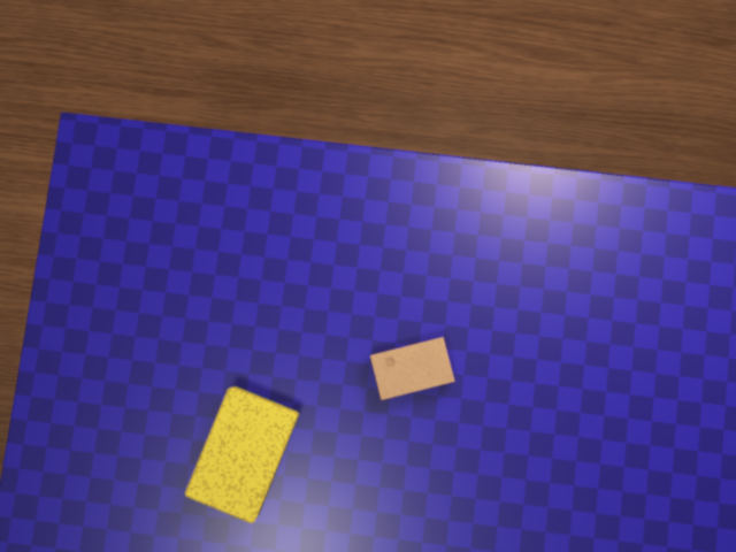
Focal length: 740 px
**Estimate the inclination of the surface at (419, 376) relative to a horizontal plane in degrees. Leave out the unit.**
0

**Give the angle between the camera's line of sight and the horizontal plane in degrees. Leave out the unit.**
84

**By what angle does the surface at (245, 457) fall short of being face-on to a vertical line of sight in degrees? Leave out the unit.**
0

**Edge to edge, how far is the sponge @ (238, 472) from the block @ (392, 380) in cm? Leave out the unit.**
8.0

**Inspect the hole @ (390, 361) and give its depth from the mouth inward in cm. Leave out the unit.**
0.3

